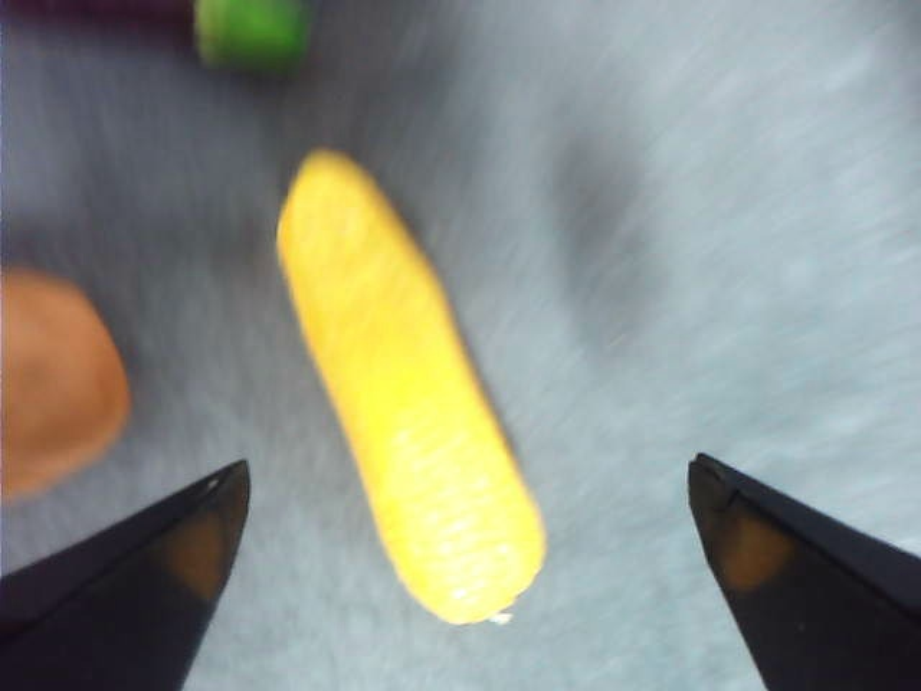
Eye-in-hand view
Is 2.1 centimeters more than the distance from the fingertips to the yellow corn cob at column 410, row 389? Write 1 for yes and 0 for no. 0
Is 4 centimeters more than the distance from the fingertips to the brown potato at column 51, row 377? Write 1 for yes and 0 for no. 0
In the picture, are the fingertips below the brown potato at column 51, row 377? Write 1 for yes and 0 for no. 1
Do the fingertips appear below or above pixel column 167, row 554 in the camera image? above
